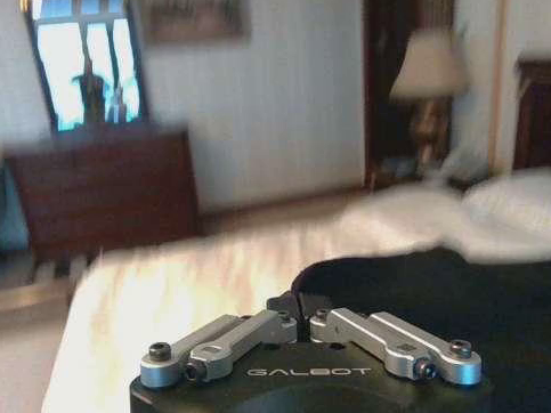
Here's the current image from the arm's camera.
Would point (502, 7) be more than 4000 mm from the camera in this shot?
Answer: no
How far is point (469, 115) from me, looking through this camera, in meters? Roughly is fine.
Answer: 2.65 m
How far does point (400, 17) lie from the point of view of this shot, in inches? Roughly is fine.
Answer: 135 in
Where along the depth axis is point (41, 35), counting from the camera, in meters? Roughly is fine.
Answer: 3.04 m
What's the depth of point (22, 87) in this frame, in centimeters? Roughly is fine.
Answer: 312 cm
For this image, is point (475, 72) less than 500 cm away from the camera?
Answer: yes
